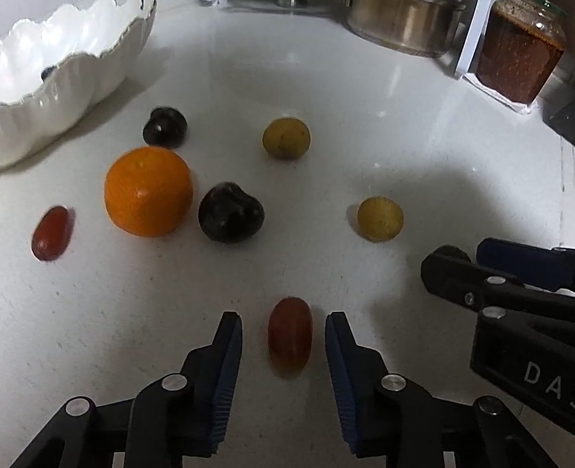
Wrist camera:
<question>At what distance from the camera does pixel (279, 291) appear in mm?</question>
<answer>Looks like 142 millimetres.</answer>
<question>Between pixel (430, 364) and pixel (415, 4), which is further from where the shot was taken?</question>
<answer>Pixel (415, 4) is further away.</answer>
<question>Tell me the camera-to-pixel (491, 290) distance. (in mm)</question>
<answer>92 millimetres from the camera.</answer>
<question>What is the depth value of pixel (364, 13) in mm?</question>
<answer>Looks like 338 millimetres.</answer>
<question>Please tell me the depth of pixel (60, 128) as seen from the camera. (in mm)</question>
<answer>Pixel (60, 128) sits about 175 millimetres away.</answer>
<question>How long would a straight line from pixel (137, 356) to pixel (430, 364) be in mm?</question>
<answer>About 123 millimetres, straight-line.</answer>
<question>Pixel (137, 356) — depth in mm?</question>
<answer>Its depth is about 117 millimetres.</answer>
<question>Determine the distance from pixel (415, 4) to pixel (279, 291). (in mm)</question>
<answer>Approximately 359 millimetres.</answer>
